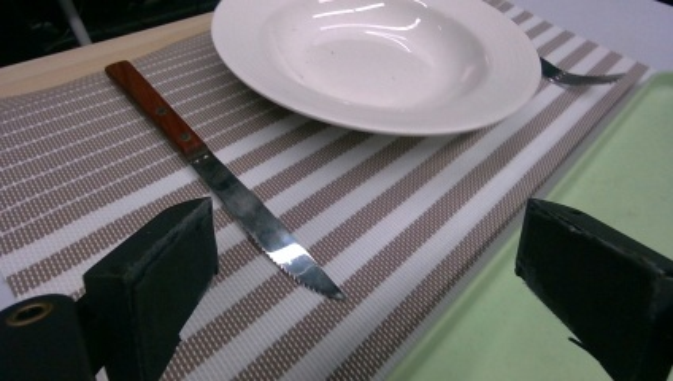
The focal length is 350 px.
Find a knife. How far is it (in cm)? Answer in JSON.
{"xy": [265, 227], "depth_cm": 16.1}
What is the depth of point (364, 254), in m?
0.159
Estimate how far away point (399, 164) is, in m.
0.197
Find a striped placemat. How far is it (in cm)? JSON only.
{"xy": [396, 205], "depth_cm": 17.8}
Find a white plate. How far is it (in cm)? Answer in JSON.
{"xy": [416, 67], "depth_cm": 24.9}
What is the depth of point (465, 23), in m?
0.253
